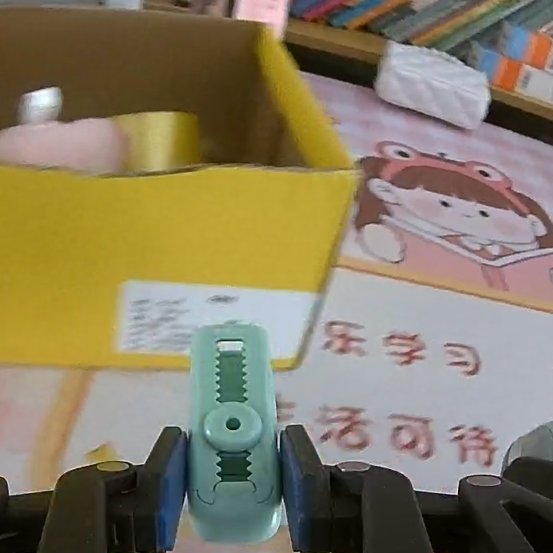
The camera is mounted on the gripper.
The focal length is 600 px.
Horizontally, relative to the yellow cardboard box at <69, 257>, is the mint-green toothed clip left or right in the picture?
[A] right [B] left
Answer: A
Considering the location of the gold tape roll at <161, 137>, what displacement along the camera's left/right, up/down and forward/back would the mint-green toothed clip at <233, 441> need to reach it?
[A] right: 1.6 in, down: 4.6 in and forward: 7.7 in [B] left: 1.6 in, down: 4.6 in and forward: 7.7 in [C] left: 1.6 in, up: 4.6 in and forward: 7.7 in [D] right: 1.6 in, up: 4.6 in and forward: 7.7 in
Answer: C
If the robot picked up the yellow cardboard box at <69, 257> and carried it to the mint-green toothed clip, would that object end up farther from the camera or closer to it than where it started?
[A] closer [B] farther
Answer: A
